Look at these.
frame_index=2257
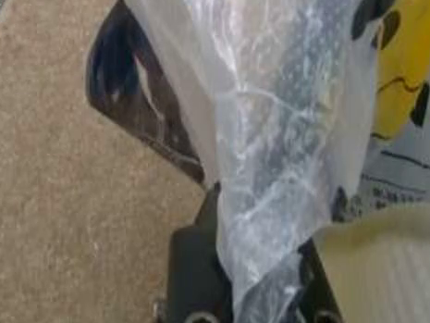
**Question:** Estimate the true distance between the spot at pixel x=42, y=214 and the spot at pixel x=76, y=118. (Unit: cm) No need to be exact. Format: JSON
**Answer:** {"estimate_cm": 8}

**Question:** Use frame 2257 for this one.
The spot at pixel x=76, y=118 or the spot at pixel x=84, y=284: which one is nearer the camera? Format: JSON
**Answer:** {"estimate": "spot at pixel x=84, y=284"}

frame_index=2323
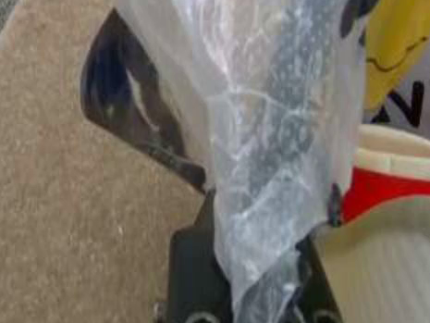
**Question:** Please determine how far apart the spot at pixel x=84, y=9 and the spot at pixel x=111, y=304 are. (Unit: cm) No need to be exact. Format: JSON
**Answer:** {"estimate_cm": 22}

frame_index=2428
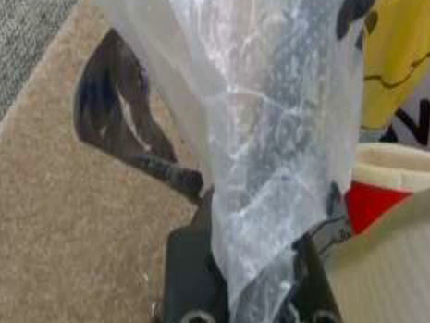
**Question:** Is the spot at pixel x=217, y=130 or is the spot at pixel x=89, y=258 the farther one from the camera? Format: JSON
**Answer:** {"estimate": "spot at pixel x=89, y=258"}

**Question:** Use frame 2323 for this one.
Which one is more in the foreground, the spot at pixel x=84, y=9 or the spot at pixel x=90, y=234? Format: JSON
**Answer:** {"estimate": "spot at pixel x=90, y=234"}

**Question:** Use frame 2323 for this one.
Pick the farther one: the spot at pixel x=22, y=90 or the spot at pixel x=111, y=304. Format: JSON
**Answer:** {"estimate": "spot at pixel x=22, y=90"}

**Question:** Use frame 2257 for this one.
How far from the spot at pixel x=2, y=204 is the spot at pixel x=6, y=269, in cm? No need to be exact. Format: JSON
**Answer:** {"estimate_cm": 4}

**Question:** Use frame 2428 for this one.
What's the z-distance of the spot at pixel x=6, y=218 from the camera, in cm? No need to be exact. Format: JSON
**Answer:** {"estimate_cm": 33}

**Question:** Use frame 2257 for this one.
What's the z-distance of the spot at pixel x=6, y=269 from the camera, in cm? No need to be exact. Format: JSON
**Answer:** {"estimate_cm": 33}

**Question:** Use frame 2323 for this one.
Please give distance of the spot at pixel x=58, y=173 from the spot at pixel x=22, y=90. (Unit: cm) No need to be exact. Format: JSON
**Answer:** {"estimate_cm": 7}

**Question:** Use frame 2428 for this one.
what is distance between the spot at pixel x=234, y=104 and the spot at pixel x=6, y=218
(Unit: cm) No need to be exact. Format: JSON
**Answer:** {"estimate_cm": 27}

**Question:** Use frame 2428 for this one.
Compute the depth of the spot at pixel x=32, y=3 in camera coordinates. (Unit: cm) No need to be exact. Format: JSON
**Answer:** {"estimate_cm": 43}

